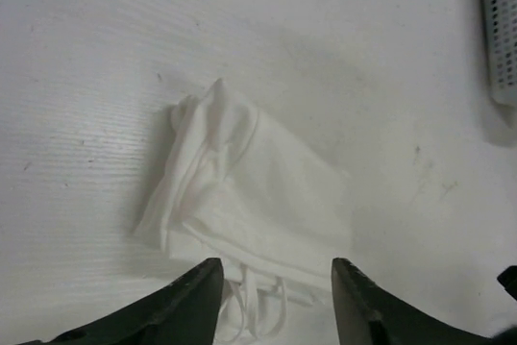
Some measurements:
the white garment at column 246, row 196 side-to-side offset from the fingertips	21 millimeters to the left
forward distance from the jaw tips along the gripper's axis to the white garment at column 246, row 196	84 millimeters
